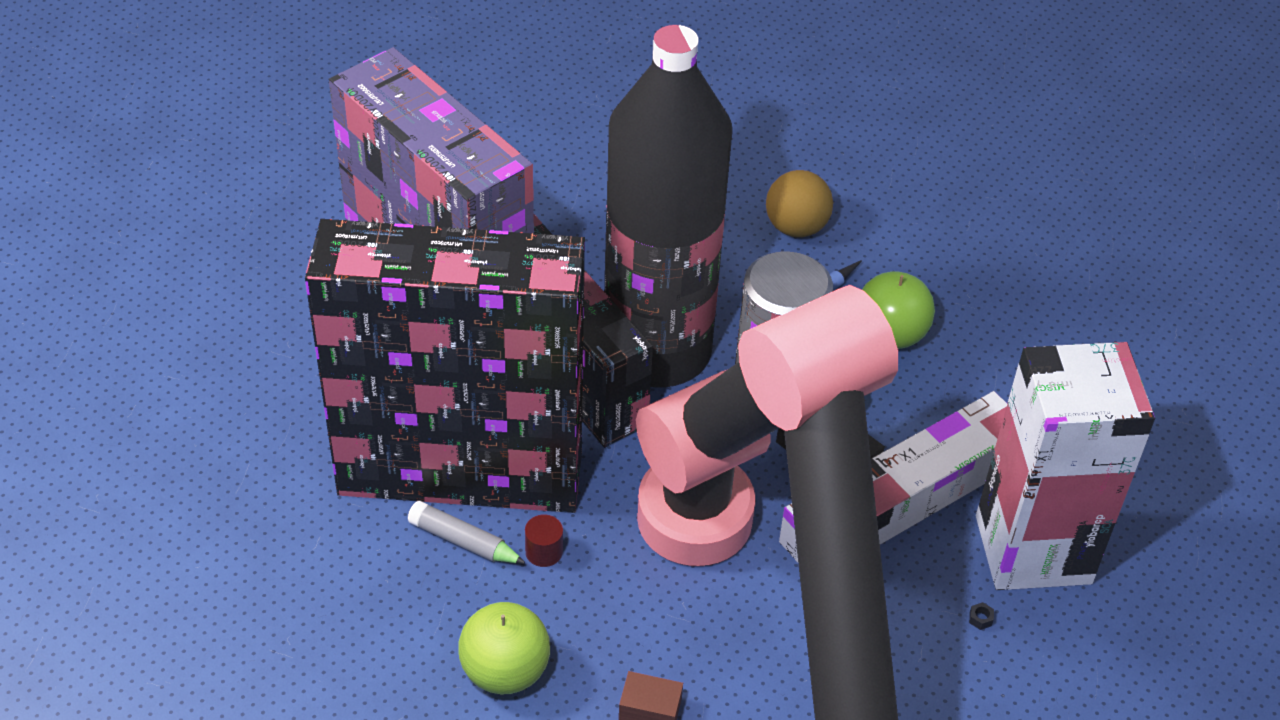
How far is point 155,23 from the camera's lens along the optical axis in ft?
5.659

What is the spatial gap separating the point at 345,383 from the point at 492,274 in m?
0.147

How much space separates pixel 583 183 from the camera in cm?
159.8

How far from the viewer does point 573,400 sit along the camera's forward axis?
126.4cm

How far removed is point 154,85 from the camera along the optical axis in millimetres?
1666

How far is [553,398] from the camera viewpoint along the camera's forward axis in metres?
1.264

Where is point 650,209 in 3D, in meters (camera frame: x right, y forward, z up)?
(0.007, 1.303, 0.107)

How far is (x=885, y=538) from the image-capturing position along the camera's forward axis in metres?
1.349

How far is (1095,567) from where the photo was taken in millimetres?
1317

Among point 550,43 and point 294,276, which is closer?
point 294,276

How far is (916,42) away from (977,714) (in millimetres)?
730

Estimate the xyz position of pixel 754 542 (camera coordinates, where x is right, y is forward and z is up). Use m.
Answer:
(0.084, 1.349, -0.134)

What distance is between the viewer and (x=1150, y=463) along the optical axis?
1.411 meters

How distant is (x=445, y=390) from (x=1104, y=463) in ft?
1.472

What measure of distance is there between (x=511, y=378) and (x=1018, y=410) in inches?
13.62

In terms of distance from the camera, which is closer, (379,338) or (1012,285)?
(379,338)

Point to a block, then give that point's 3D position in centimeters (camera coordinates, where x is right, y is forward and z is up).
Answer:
(650, 698), at (0.7, 123.5, -22.8)

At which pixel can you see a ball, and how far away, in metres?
(799,203), 1.521 metres

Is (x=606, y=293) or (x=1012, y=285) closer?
(x=606, y=293)
